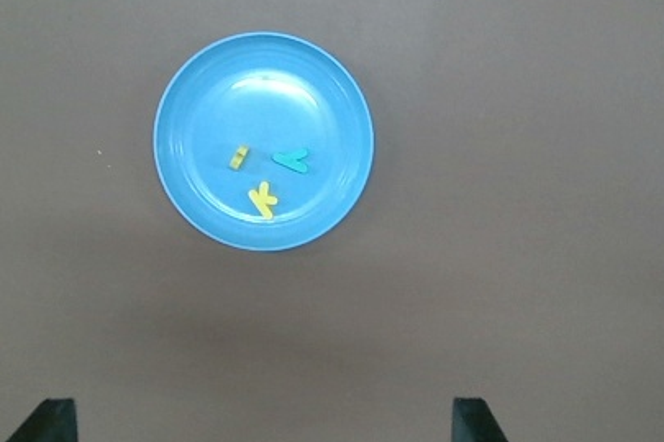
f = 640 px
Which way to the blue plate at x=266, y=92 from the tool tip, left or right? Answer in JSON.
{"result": "left"}
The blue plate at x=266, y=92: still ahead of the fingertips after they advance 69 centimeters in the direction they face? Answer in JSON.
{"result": false}
